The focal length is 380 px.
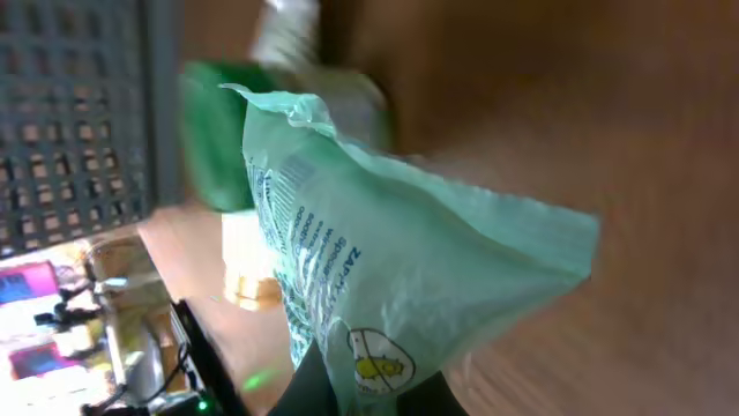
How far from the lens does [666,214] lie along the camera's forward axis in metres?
0.112

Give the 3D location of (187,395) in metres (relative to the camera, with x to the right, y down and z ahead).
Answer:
(-0.236, 0.249, 0.490)

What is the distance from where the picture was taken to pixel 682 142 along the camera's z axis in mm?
106

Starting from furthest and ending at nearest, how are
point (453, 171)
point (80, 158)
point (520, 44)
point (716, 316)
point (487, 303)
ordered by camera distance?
point (80, 158) > point (453, 171) > point (520, 44) > point (716, 316) > point (487, 303)

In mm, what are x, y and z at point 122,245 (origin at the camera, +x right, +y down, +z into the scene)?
(-1512, 240, 2312)

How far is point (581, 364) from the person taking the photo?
139 millimetres

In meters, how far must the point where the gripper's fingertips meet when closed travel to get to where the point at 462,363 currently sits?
0.109

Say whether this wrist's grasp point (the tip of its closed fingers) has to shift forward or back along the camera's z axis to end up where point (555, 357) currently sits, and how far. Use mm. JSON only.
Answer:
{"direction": "forward", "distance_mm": 51}

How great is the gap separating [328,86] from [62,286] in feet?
8.537

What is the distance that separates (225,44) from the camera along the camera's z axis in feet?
1.100

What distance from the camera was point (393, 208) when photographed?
7.6cm

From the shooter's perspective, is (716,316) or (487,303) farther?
(716,316)

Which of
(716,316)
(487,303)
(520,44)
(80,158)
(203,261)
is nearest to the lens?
(487,303)

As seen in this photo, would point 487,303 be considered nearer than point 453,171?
Yes

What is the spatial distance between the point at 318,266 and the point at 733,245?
113mm

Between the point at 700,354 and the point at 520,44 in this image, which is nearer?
the point at 700,354

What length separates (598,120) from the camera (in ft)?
0.398

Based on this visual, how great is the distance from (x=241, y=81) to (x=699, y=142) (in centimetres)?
15.3

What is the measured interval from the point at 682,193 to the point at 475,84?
80 millimetres

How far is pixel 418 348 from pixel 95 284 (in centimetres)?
254.0

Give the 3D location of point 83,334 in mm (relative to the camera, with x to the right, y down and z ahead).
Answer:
(-1496, 675, 1964)

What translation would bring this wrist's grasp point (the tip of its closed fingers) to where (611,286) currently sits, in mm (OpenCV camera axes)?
(84, -8, 32)

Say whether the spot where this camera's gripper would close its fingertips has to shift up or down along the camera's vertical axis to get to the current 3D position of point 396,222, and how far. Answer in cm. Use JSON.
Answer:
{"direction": "up", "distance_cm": 3.2}

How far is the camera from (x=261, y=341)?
38.4 cm

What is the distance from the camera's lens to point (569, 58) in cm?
12.4

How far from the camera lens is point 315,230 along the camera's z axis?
83mm

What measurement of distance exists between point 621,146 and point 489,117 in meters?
0.049
